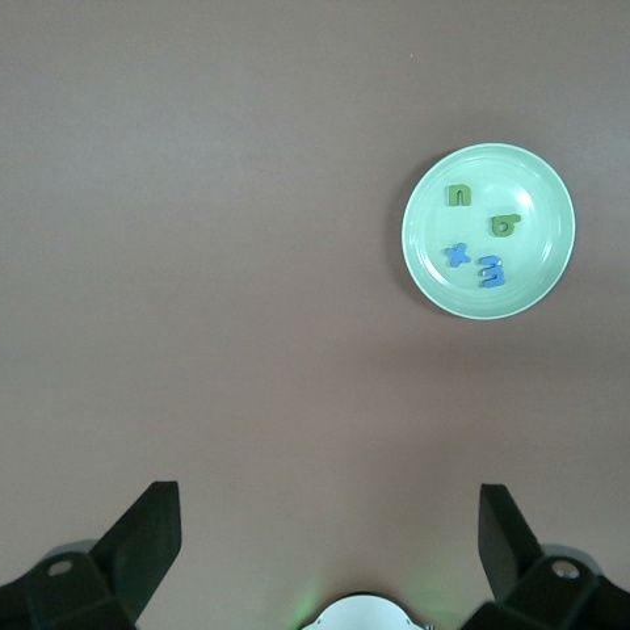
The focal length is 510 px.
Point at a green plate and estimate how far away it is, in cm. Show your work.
Pixel: (490, 219)
Opposite edges: (488, 143), (488, 318)
Span in the image = 318 − 143 = 175 px
True span ≈ 19.9 cm
Distance from the camera = focal length × true span ÷ span in the image = 510 × 19.9 ÷ 175 = 58.0 cm
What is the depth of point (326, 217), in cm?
60.0
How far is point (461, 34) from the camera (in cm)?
55.9
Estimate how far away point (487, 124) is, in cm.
58.1
